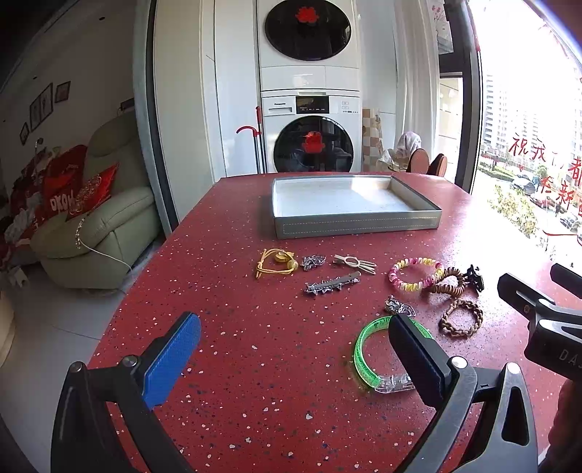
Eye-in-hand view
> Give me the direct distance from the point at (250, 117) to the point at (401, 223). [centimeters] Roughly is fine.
118 cm.
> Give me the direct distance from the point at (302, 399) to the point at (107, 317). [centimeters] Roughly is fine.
119 cm.
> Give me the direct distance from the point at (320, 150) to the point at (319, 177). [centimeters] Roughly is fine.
88 cm.
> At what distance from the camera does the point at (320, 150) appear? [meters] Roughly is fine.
1.26 m.
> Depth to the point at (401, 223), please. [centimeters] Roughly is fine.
33 cm.
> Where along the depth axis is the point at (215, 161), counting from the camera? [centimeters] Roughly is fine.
109 cm.
